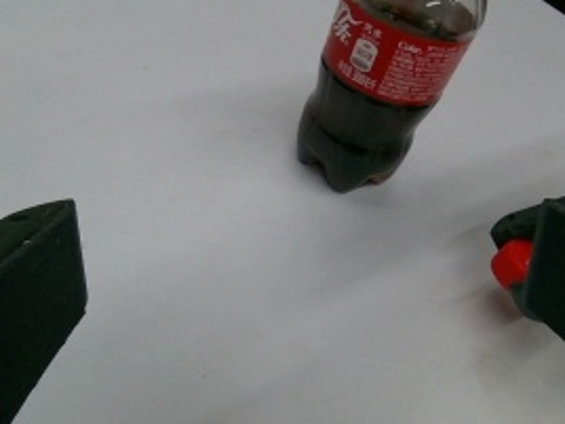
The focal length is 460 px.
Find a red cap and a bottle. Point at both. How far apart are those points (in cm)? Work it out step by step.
Red cap: at (511, 258), depth ≈ 20.4 cm
Bottle: at (410, 15), depth ≈ 18.7 cm
Difference across the image ≈ 11.3 cm
Depth difference = 20.4 − 18.7 = 1.7 cm
Total distance = √(difference across the image² + depth difference²) = √(11.3² + 1.7²) = 11.4 cm
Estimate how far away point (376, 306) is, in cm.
21.4
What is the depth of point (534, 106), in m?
0.363
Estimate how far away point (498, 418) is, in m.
0.192
